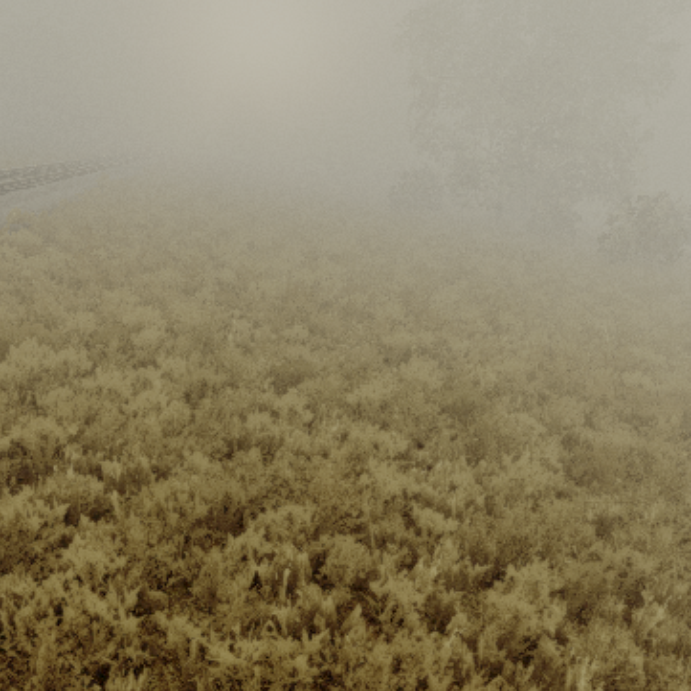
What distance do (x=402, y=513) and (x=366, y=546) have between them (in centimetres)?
69

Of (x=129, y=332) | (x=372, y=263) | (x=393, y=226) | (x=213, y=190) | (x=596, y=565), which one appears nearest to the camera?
(x=596, y=565)

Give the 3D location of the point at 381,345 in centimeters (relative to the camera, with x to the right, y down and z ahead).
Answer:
(59, 3, 1045)

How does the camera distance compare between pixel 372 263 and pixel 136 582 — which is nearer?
pixel 136 582

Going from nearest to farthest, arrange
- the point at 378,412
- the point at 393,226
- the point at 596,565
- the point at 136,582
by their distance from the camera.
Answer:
the point at 136,582, the point at 596,565, the point at 378,412, the point at 393,226

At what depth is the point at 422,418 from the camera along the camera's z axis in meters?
7.40

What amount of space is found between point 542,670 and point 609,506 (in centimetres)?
241

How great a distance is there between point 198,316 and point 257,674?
22.7 ft

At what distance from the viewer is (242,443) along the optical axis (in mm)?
6678

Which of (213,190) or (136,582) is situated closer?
(136,582)

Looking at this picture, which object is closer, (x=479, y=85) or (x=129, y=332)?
(x=129, y=332)

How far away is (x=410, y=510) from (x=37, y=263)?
30.9 feet

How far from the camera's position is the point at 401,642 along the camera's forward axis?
381 centimetres

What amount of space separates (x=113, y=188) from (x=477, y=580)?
85.7 ft

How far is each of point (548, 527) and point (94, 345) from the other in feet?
21.3

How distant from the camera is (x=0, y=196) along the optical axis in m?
18.6

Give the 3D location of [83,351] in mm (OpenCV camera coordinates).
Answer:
(-3287, 86, 7463)

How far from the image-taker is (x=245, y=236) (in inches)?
736

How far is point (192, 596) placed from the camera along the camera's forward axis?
446 cm

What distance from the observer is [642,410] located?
8.68 meters

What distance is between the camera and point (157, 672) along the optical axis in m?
3.74

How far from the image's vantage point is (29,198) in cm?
2000
